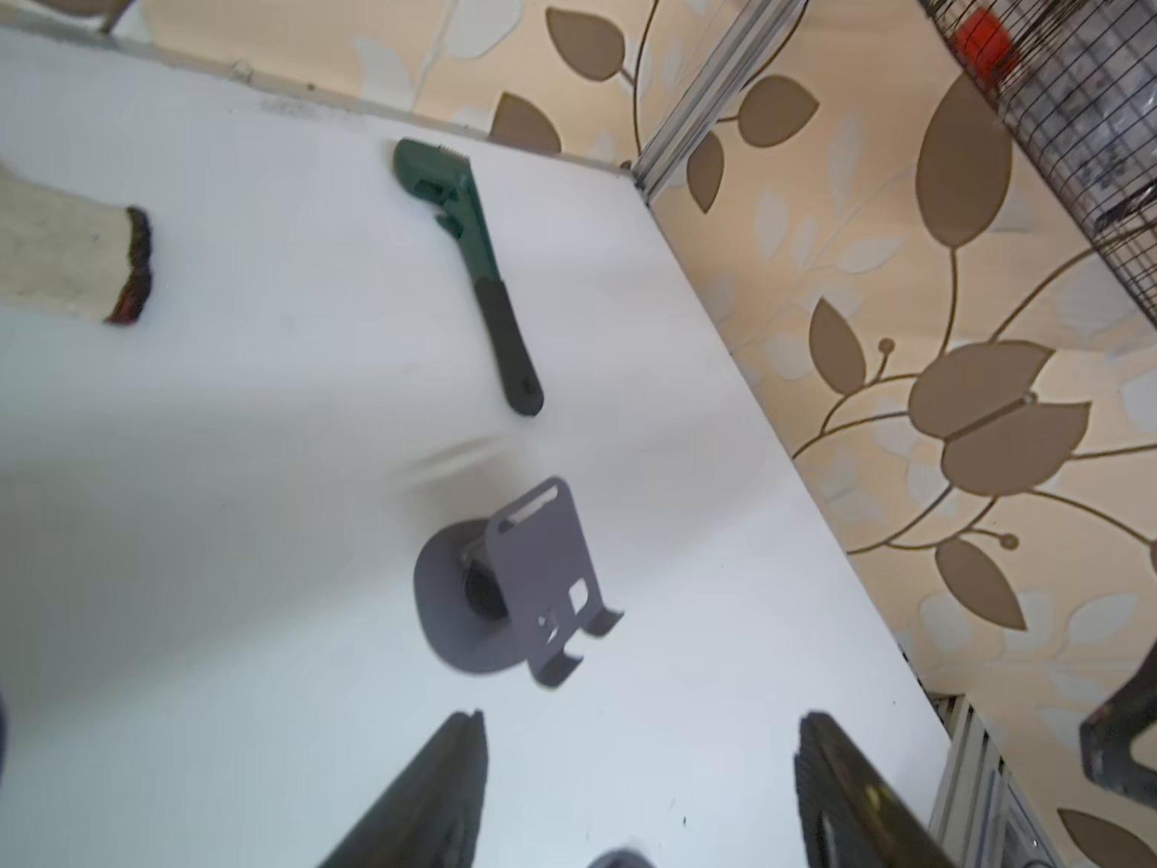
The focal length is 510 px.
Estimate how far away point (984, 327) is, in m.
0.511
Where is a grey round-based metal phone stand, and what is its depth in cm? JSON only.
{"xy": [506, 587], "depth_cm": 23.3}
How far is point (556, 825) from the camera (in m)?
0.260
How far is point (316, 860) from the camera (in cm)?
20.1
